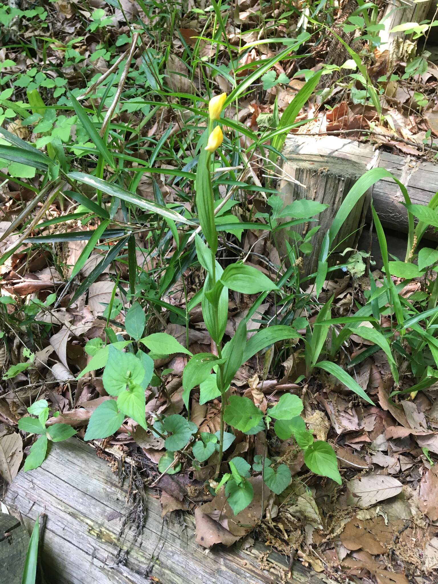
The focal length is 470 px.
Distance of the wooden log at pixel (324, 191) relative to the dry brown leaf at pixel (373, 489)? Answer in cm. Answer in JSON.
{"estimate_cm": 45.4}
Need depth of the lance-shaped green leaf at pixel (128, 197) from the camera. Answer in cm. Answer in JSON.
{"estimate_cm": 58.2}
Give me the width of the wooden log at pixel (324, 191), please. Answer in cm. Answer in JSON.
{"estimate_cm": 13.4}
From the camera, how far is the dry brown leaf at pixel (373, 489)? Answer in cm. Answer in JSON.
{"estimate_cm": 63.5}
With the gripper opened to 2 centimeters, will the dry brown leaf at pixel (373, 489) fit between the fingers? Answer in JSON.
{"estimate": false}
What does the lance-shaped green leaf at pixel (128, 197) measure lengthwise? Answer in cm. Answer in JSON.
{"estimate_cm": 16.3}
